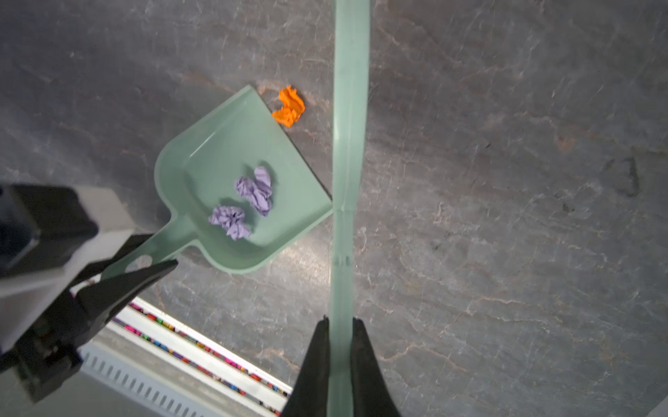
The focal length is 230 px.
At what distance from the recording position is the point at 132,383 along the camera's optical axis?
1.009 feet

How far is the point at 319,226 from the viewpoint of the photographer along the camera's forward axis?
264mm

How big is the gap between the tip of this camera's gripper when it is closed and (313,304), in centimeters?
20.0

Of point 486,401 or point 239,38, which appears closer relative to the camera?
point 239,38

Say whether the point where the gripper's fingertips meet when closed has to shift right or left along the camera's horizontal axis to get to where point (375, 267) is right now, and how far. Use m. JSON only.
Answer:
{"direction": "right", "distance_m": 0.044}

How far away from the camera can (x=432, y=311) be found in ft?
0.913

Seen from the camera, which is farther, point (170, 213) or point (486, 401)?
point (486, 401)

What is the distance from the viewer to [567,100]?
9.24 inches

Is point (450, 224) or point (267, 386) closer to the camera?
point (450, 224)

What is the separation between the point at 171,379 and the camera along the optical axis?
12.04 inches

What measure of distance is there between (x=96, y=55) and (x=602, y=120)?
1.704ft

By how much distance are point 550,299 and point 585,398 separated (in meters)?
0.144

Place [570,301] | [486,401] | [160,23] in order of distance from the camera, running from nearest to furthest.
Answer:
[160,23]
[570,301]
[486,401]

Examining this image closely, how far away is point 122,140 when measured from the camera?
253 mm

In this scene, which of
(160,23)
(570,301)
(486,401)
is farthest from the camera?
(486,401)

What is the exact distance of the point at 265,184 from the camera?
0.255 metres

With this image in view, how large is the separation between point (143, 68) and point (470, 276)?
0.410 m

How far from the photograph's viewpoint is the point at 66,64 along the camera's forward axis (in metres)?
0.241

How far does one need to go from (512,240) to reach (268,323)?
0.977ft

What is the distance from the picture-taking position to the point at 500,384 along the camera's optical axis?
0.966ft

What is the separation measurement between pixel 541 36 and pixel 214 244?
375mm

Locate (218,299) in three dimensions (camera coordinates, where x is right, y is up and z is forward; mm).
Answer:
(-144, -111, 283)

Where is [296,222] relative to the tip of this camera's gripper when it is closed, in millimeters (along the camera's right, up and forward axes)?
(-46, 27, 169)

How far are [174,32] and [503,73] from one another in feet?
1.080

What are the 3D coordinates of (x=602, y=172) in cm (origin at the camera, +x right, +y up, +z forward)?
(27.8, 2.8, 24.6)

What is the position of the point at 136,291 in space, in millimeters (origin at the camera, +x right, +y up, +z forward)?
(-176, -74, 205)

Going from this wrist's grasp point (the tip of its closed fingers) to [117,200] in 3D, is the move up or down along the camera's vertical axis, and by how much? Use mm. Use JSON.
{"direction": "up", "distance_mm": 51}
